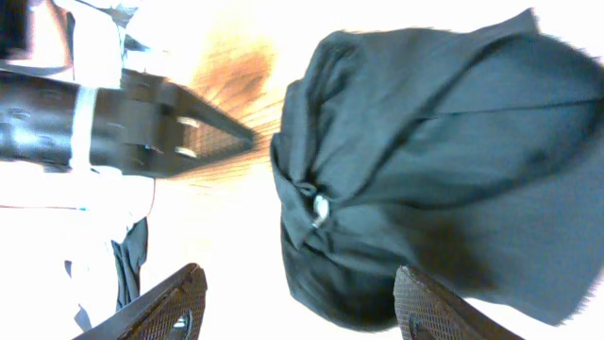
Looking through the camera, the black cloth near (441,137) is about 9 in away.
In this image, the black cloth near (441,137) sits on the gripper's right.
